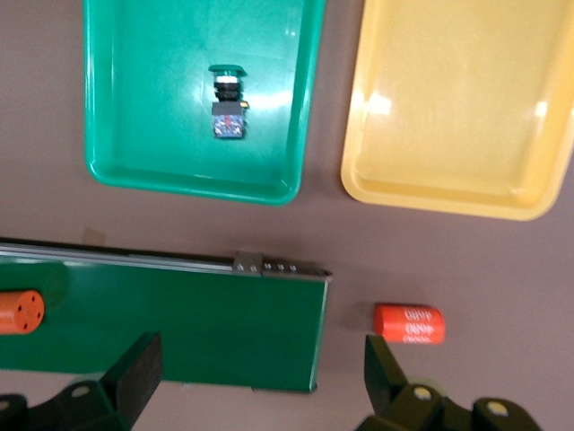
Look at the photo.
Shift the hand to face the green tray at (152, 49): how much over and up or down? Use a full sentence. Relative to where the gripper currently aims, the green tray at (152, 49) lies 14.3 centimeters to the left and 22.3 centimeters up.
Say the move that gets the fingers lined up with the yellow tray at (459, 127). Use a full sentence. You point straight at the yellow tray at (459, 127) after moving 22.1 centimeters to the right and 13.7 centimeters up.
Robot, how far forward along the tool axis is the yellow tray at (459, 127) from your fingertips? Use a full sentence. Depth-wise, along the approach, the yellow tray at (459, 127) lies in front of the fingers by 27.2 centimeters.
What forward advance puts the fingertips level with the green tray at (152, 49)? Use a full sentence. Looking down the gripper's axis, the fingertips are behind the green tray at (152, 49) by 26.1 centimeters.
